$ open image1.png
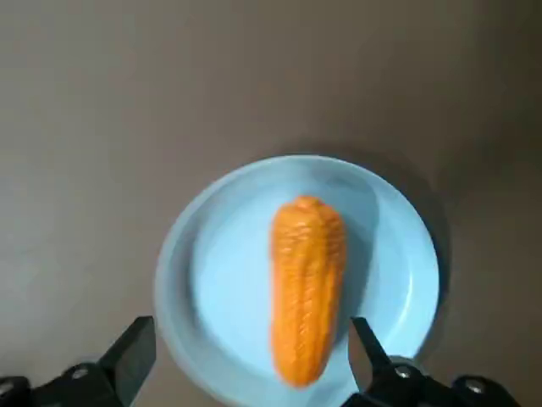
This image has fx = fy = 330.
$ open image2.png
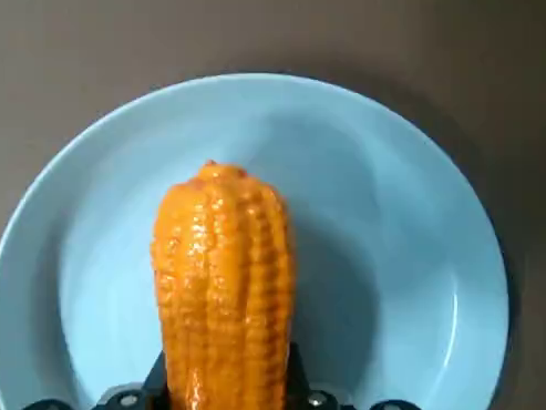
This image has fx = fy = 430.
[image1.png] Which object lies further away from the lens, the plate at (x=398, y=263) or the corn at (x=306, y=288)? The plate
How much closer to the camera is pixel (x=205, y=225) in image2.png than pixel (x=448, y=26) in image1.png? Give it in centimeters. 9.0cm
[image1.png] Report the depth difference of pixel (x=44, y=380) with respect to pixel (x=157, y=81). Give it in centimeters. 3.8cm
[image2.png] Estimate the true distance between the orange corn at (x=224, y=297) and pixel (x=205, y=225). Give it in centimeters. 1.8cm
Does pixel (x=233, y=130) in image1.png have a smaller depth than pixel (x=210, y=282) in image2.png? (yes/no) No
